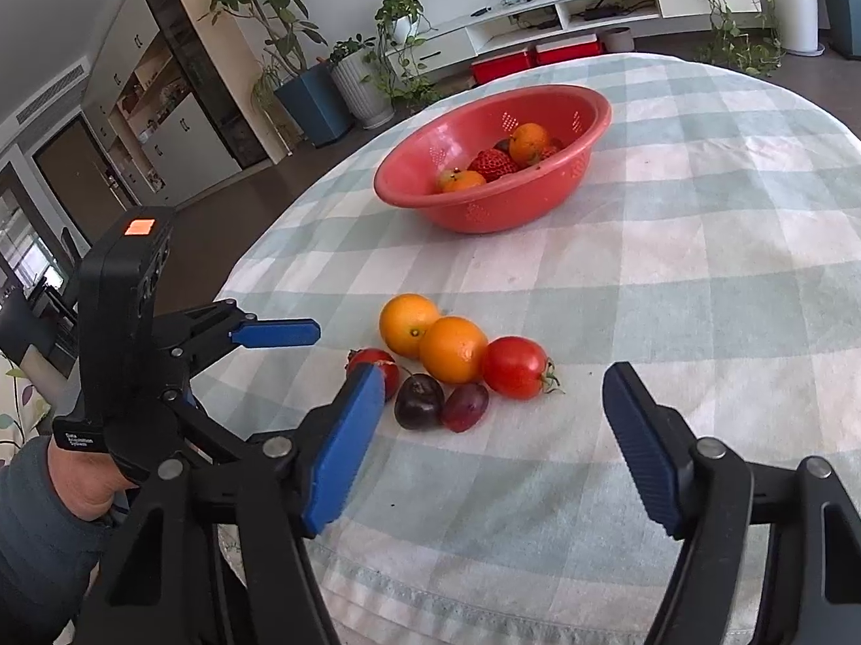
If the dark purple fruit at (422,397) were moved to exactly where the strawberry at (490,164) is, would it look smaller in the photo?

Yes

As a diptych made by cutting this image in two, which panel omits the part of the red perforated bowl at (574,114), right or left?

Left

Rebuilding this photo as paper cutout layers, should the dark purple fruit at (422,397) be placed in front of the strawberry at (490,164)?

Yes

